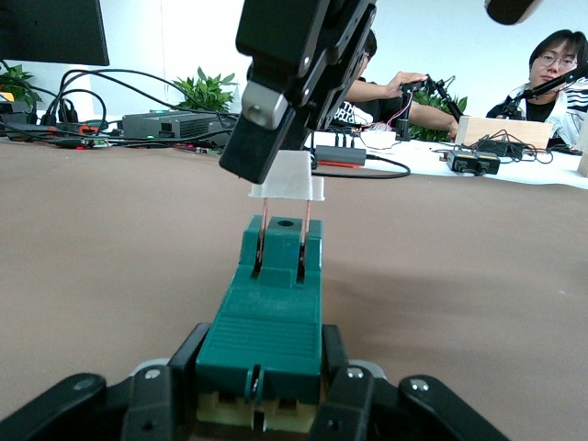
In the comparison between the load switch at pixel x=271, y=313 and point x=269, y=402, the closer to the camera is point x=269, y=402.
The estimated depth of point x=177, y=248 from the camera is 272 mm.
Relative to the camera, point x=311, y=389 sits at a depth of 121 mm.
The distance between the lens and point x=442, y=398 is 102 mm.
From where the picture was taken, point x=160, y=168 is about 515 mm away.
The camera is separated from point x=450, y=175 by 612 mm.
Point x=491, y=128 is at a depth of 1122 mm.
